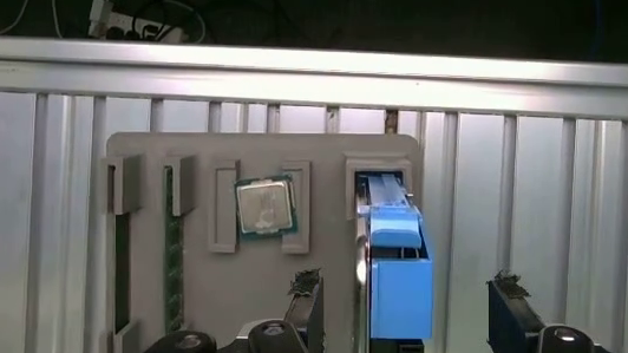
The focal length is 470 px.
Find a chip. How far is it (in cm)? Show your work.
Location: (267, 207)
Edge pixels: (262, 178), (268, 235)
Apparent size = √((268 - 262)² + (235 - 178)²) = 57 px
True size ≈ 3.6 cm
Depth = focal length · true size / apparent size = 470 · 3.6 / 57 = 29.7 cm
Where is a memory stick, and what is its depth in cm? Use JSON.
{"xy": [171, 231], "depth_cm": 28.7}
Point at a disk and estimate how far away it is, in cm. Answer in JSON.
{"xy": [399, 278], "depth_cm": 15.4}
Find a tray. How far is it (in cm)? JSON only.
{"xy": [203, 159], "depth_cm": 30.3}
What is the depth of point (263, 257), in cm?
30.5
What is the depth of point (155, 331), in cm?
30.5
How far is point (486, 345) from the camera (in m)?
0.311
